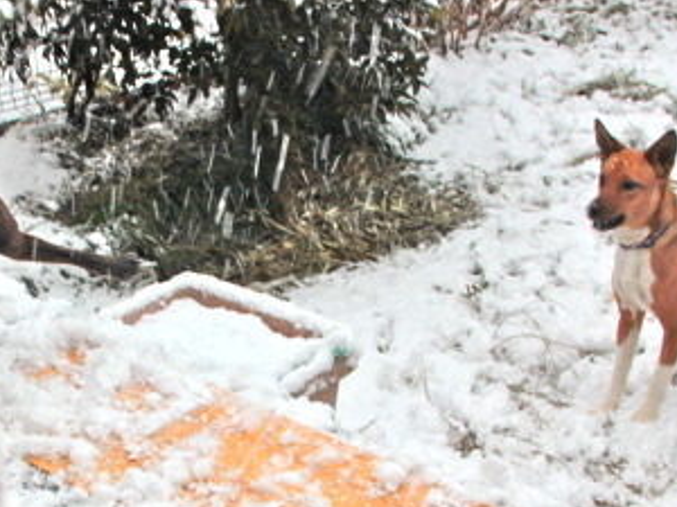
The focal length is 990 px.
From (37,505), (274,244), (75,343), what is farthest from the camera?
(274,244)

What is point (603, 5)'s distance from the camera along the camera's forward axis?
8.97 meters

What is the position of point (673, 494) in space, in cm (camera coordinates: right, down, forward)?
(117, 85, 352)

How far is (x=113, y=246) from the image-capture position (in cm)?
541

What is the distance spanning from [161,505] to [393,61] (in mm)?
4239

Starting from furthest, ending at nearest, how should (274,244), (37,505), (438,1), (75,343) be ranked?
(438,1) → (274,244) → (75,343) → (37,505)

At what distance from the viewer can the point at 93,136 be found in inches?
260

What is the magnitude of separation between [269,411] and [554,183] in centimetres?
375

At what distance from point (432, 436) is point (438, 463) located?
3.44 feet

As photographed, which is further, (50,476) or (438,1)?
(438,1)

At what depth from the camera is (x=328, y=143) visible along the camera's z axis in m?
6.14

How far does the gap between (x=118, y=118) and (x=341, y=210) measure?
1.92 m

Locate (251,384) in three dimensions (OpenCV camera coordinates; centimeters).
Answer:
(-27, 40, 301)

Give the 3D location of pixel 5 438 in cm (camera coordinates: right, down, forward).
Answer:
(-88, 49, 256)

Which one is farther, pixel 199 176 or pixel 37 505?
pixel 199 176

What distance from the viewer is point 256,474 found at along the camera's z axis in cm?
246

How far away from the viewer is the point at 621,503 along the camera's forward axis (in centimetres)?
347

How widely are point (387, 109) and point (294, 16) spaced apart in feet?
2.98

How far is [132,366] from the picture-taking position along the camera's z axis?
2.95 m

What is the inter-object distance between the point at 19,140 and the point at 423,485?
4.84 meters

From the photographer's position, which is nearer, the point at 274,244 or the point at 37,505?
the point at 37,505

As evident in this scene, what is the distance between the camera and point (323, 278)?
525 centimetres

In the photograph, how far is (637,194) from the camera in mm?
3674
